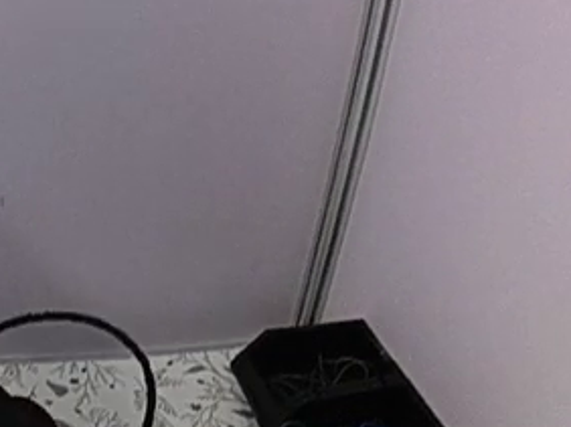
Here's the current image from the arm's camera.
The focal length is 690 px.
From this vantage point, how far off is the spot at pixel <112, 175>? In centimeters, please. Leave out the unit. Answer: 81.0
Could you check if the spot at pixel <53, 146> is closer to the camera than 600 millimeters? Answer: No
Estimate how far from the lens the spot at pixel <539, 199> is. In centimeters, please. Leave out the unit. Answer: 62.4
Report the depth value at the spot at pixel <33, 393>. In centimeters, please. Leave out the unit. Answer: 77.8
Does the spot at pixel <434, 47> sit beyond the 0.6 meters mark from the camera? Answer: Yes
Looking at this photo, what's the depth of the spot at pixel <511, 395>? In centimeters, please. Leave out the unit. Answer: 66.2
